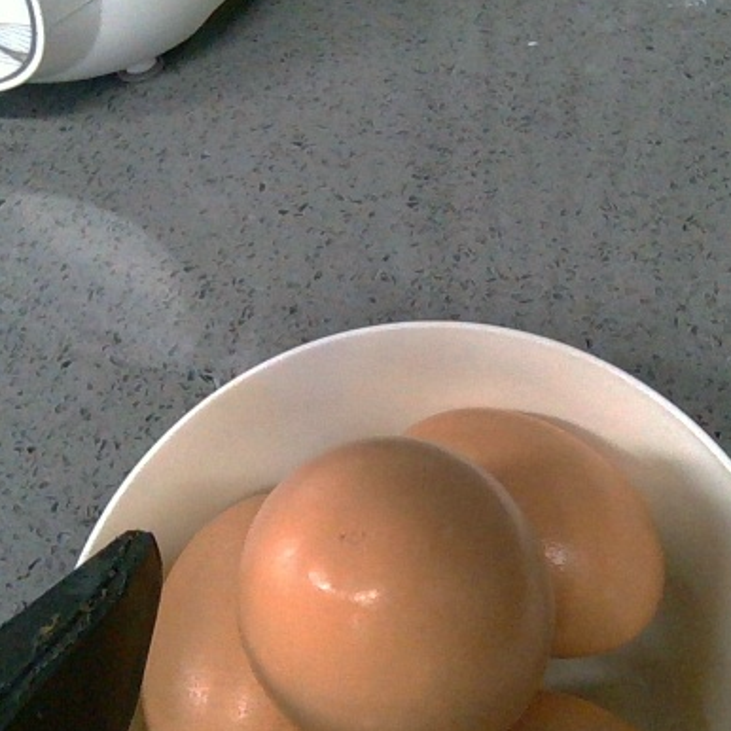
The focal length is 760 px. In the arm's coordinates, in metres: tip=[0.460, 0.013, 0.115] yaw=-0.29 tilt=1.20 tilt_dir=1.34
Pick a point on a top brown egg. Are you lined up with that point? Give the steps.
Top brown egg: at (392, 624)
Going straight down, the gripper lands at: (454, 553)
Offset right in the image ~ -0.007 m
Offset up in the image ~ -0.012 m
Image right, in the arm's axes = (cos(yaw), sin(yaw)) = (cos(-0.29), sin(-0.29)) = (0.958, -0.286)
Image up, in the arm's axes = (-sin(yaw), cos(yaw)) = (0.286, 0.958)
Move = offset right * image right + offset up * image up = -0.007 * (0.958, -0.286) + (-0.012) * (0.286, 0.958) = (-0.010, -0.009) m
Target = tip + move = (0.460, 0.013) + (-0.010, -0.009) = (0.450, 0.004) m
Length of the move = sqrt((-0.010)**2 + (-0.009)**2) = 0.013 m
Lined up (within 0.02 m)? 0.013 < 0.02, so yes
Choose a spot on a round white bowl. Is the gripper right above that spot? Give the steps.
Round white bowl: at (300, 410)
Going straight down, the gripper lands at: (454, 553)
Offset right in the image ~ -0.031 m
Offset up in the image ~ 0.043 m
Image right, in the arm's axes = (cos(yaw), sin(yaw)) = (cos(-0.29), sin(-0.29)) = (0.958, -0.286)
Image up, in the arm's axes = (-sin(yaw), cos(yaw)) = (0.286, 0.958)
Move = offset right * image right + offset up * image up = -0.031 * (0.958, -0.286) + 0.043 * (0.286, 0.958) = (-0.017, 0.050) m
Target = tip + move = (0.460, 0.013) + (-0.017, 0.050) = (0.443, 0.063) m
Length of the move = sqrt((-0.017)**2 + 0.050**2) = 0.053 m
Lined up (within 0.02 m)? 0.053 >= 0.02, so no
